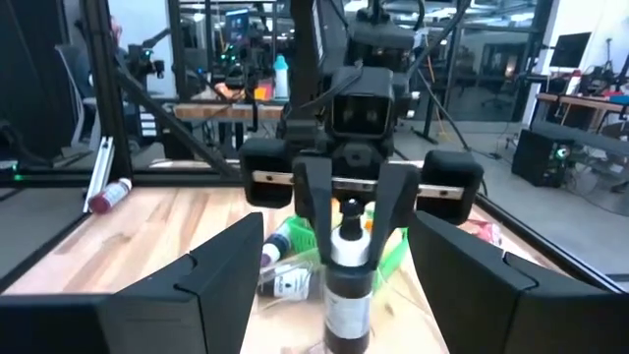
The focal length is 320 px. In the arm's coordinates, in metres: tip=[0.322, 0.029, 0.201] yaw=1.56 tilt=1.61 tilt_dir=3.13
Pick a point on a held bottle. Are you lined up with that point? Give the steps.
Held bottle: pixel (346, 280)
Going straight down, the gripper lands: below the picture
Gap right in the picture ≈ 0.010 m
Gap up in the picture ≈ 0.072 m
Picture right, in the arm's axes = (cos(yaw), sin(yaw)) = (cos(1.56), sin(1.56)) = (0.011, 1.000)
Picture up, in the arm's axes = (-sin(yaw), cos(yaw)) = (-1.000, 0.011)
Move = gap right × picture right + gap up × picture up = 0.010 × (0.011, 1.000) + 0.072 × (-1.000, 0.011) = (-0.072, 0.011) m
Target = tip + move = (0.322, 0.029) + (-0.072, 0.011) = (0.250, 0.040) m
Distance to move = √((-0.072)² + 0.011²) = 0.073 m
Lined up (within 0.02 m)? 0.073 ≥ 0.02, so no
